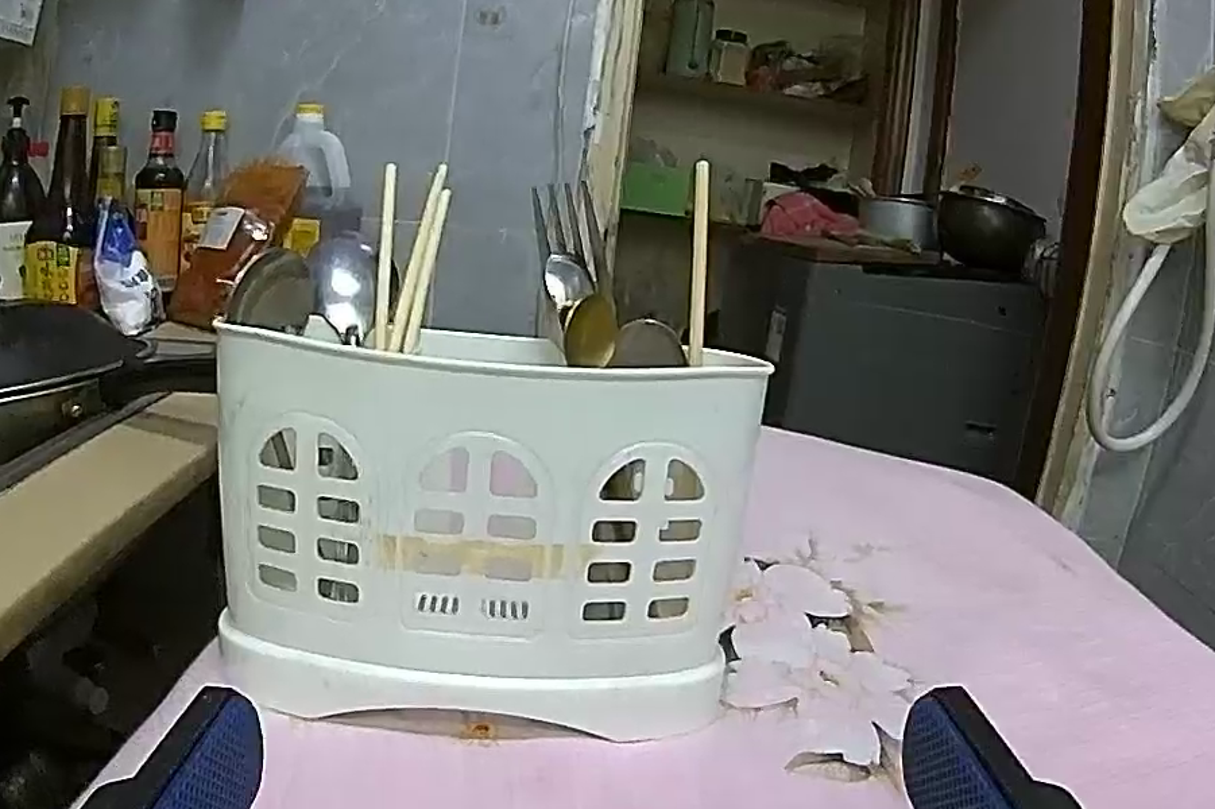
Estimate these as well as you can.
More than 10cm wide: is that true of the white plastic utensil caddy at x=492, y=529? Answer yes or no.
Answer: yes
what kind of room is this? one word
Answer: Kitchen
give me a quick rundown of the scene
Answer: A pale plastic holder with arched window cutouts stands on a pink floral surface, with spoons, a fork and chopsticks sticking out of it. Bottles and packets are lined up against a grey wall on the left, next to a dark pan. Through a doorway behind there are shelves and some pots, and two blue and black gripper fingers show at the bottom edge.
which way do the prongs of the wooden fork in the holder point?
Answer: The fork looks like metal, not wood, and its prongs point up.
